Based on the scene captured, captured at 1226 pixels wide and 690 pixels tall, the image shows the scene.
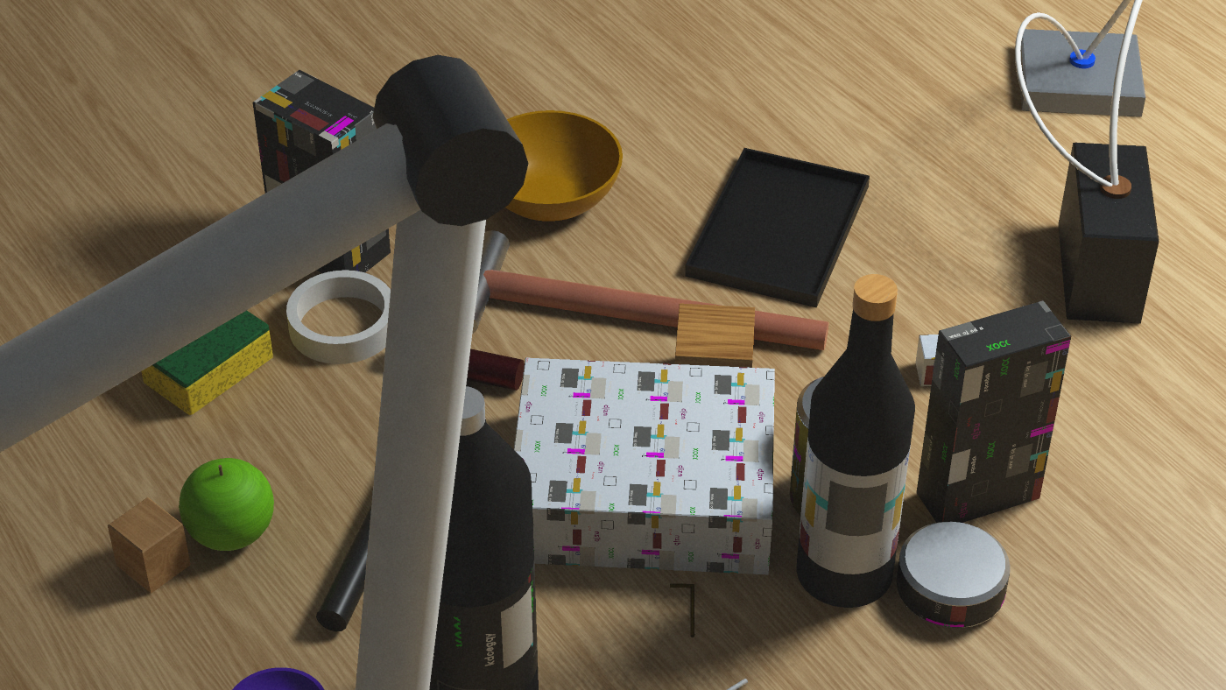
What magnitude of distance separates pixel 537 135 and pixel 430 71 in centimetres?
100.3

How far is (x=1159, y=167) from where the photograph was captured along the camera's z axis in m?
2.158

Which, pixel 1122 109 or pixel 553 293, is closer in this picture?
pixel 553 293

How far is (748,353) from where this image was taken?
74.20 inches

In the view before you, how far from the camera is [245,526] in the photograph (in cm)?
177.7

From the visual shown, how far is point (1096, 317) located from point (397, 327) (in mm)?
954

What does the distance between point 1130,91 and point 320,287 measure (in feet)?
2.626

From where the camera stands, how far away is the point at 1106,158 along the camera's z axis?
201.1 cm

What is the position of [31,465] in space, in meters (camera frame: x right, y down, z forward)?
(-0.478, 0.099, 1.880)

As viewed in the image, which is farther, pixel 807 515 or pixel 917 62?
pixel 917 62

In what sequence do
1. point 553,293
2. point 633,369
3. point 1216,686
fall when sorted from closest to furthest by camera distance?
1. point 1216,686
2. point 633,369
3. point 553,293

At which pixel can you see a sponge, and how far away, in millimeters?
(211,362), 1911 millimeters

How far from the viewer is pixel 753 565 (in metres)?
1.789

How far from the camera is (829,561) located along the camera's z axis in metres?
1.741

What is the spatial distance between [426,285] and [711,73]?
112.1cm

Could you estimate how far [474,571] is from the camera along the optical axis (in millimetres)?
1548

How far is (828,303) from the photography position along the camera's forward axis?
202.2cm

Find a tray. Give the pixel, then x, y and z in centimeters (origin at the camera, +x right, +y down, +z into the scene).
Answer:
(778, 227), at (15.1, -10.8, 209.1)

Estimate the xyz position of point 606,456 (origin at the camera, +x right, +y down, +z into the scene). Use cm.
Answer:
(-0.5, 8.8, 179.7)
